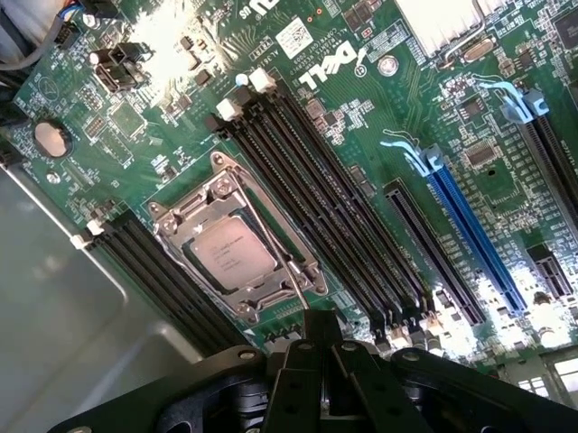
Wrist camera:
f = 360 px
Input: dist the point at (84,363) to the cpu at (233,253)?
Output: Approximately 4.2 inches.
Input: dist the point at (529,209) to the green circuit board at (361,136)?
Output: Approximately 3.3 inches.
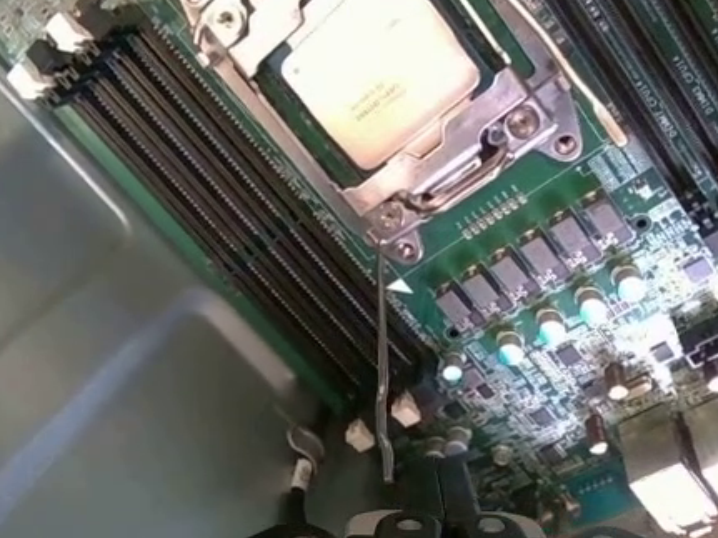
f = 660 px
Input: dist the green motherboard at (647,194) to the silvery cpu cover at (490,99)?
Output: Approximately 2.0 inches.
Input: dist the point at (562,37) to the point at (339,242)?
Output: Approximately 3.4 inches.
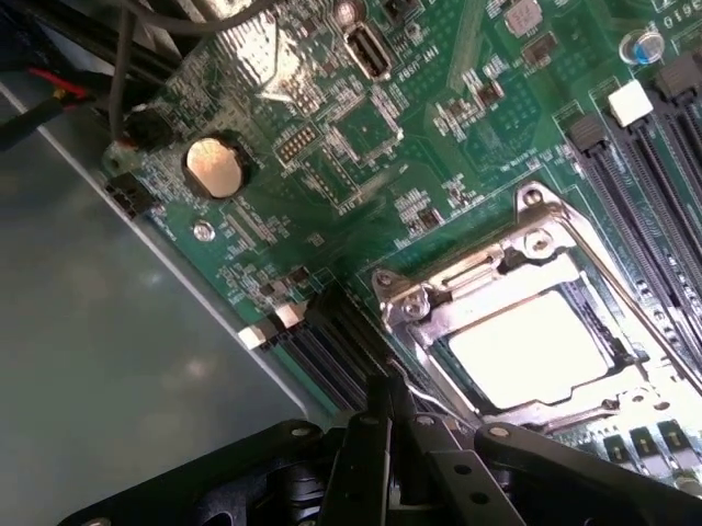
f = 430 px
Input: dist the silvery cpu cover at (471,275) to the coin battery at (215,164)?
Output: Approximately 3.6 inches.
Input: dist the thin metal lever at (619,288) to the point at (212,311)?
Output: Approximately 5.7 inches.
